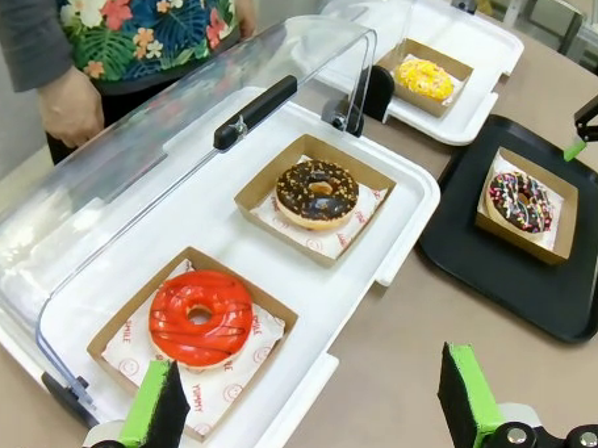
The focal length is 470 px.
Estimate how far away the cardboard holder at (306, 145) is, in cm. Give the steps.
Physical size ≈ 13.5 cm
Edges: (265, 167), (368, 228)
Size in the image = √((368 − 265)² + (228 − 167)²) = 120 px
Depth = focal length × physical size / size in the image = 470 × 13.5 / 120 = 52.9 cm
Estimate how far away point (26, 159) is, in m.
1.716
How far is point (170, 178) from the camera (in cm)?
33.6
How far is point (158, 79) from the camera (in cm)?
60.1
